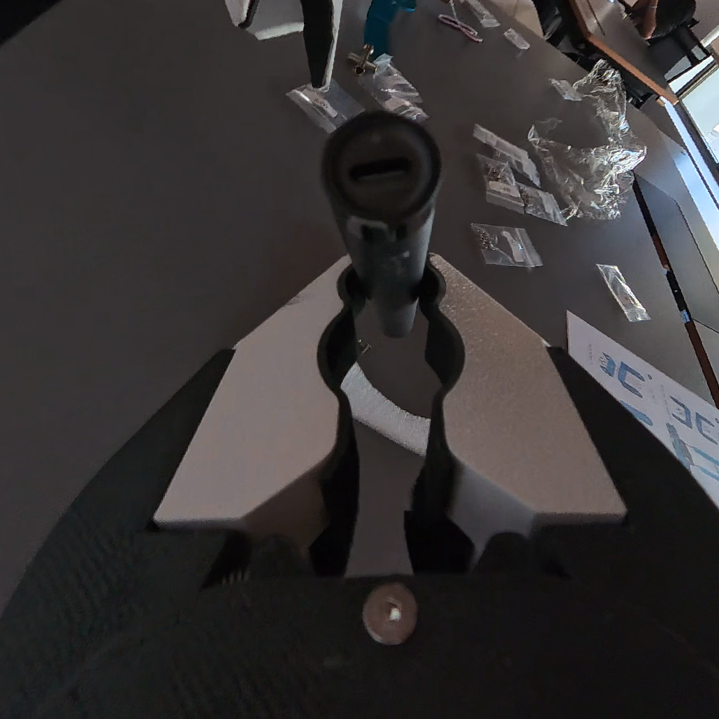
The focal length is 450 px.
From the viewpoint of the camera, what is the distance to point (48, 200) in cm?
20.8

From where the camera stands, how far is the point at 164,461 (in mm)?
78

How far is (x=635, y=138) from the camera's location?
2.037ft

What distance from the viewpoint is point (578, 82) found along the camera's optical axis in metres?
0.609

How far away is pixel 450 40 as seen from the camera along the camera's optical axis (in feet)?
1.607

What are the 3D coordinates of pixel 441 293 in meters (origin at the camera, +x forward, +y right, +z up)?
(0.111, 0.021, 0.017)

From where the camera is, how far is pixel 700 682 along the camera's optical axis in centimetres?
4.7

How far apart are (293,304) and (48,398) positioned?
4.87 inches

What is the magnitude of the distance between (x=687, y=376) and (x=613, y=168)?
0.947 ft

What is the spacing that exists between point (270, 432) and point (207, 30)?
1.130 ft

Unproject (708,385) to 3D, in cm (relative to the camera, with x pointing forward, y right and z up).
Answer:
(43.2, 35.0, -2.4)

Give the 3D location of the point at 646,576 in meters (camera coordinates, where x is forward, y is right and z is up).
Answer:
(0.058, 0.036, -0.027)

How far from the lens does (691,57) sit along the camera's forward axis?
8.036ft

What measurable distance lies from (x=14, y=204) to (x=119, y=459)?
0.604 ft

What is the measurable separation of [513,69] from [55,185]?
0.574 metres

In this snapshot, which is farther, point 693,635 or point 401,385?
point 401,385

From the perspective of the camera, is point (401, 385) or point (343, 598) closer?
point (343, 598)

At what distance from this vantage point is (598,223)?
45.9 centimetres

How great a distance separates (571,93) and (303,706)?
764 millimetres

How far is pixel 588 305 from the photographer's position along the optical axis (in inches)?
14.86
